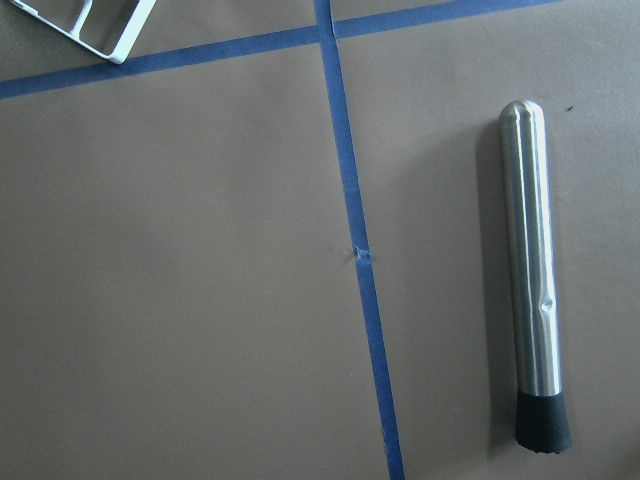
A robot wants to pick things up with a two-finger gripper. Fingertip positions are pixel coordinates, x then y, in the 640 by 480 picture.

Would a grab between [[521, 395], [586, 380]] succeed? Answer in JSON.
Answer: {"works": false, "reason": "finger_hits_object"}

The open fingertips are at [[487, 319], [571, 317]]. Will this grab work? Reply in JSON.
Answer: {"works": true}

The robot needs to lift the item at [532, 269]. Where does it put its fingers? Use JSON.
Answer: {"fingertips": [[489, 280], [563, 273]]}

